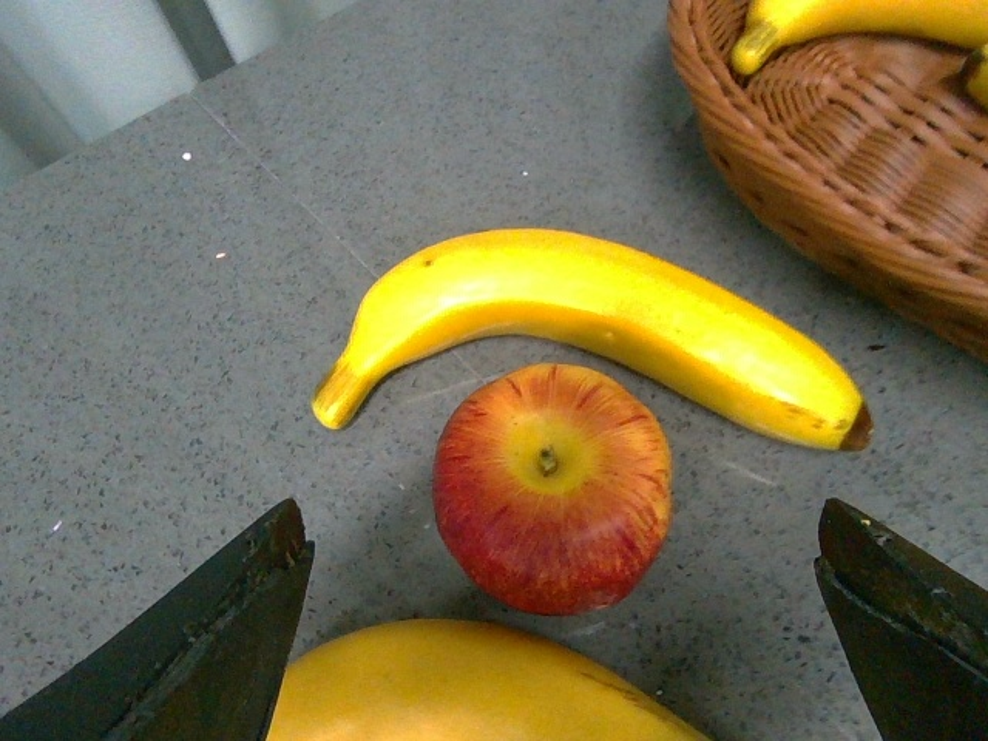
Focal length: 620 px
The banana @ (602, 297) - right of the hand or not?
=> Yes
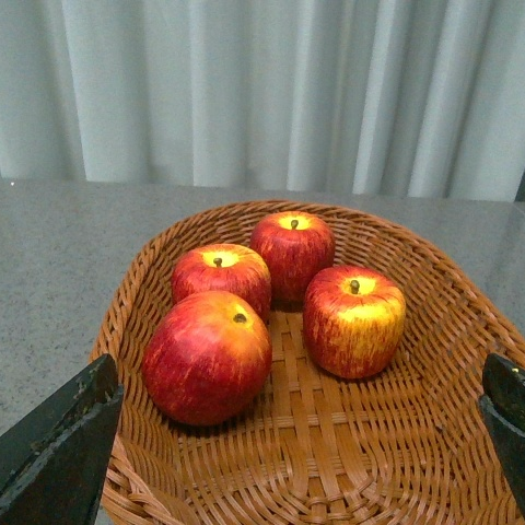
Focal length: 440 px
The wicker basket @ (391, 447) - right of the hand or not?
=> Yes
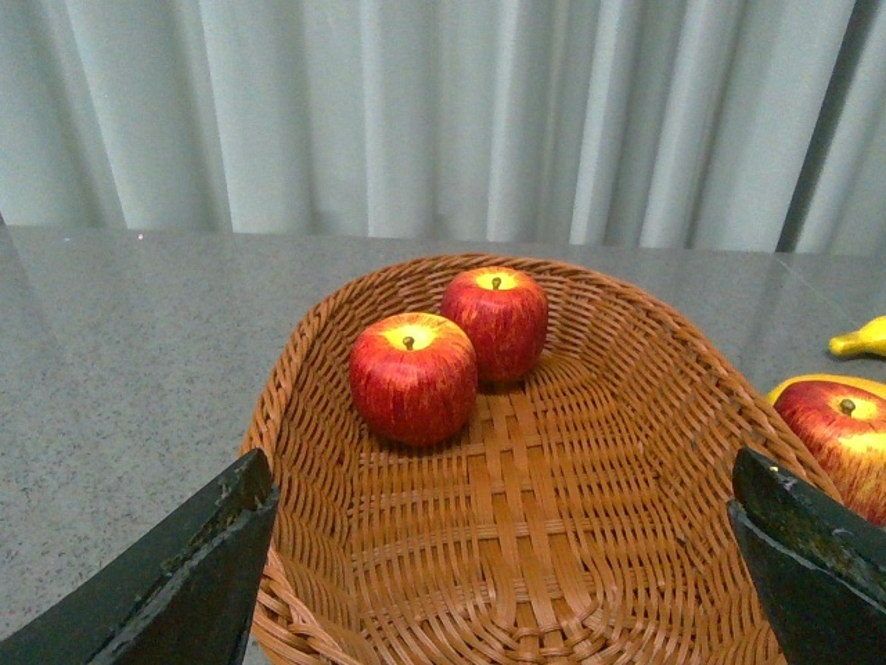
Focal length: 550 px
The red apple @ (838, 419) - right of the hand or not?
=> Yes
